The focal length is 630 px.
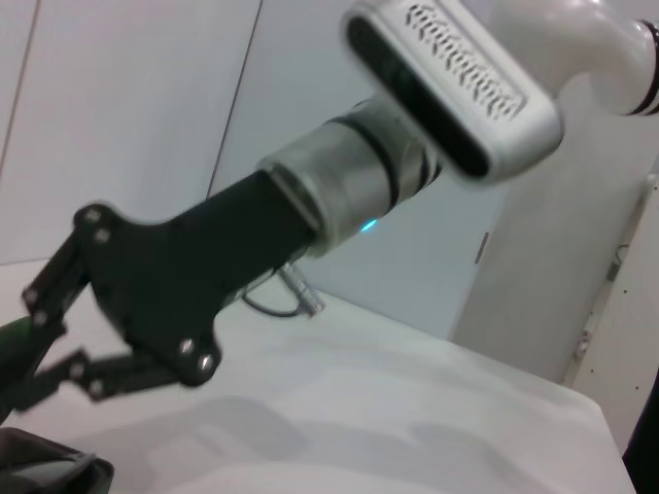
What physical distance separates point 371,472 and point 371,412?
99 millimetres

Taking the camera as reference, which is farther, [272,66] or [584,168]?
[584,168]

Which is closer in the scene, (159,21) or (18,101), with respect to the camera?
(18,101)

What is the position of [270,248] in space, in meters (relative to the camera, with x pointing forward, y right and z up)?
(0.293, -0.025, 0.000)

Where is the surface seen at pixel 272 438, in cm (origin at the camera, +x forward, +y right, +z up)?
(43.6, -3.5, -13.1)

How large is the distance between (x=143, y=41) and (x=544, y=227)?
4.323ft

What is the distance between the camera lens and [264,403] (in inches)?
19.02

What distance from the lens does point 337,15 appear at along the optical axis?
0.860 m

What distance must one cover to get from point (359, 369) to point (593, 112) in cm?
129.9

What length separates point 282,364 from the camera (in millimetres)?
572

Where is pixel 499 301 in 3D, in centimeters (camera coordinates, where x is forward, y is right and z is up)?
(175.2, 49.3, -14.4)

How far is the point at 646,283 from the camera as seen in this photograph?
1694 millimetres

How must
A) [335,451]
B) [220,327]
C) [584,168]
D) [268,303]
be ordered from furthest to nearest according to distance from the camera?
[584,168]
[268,303]
[220,327]
[335,451]

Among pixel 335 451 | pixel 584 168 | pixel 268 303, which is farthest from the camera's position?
pixel 584 168

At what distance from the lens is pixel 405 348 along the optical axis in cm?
73.8

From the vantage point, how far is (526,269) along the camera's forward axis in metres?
1.737

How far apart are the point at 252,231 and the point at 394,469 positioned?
241 mm

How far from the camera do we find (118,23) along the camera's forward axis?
0.618 m

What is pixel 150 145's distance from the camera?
2.425ft

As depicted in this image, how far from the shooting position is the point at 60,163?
0.605 m

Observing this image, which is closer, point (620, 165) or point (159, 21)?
point (159, 21)

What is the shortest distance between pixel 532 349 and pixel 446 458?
141.7cm

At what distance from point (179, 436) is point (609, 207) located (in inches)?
62.96
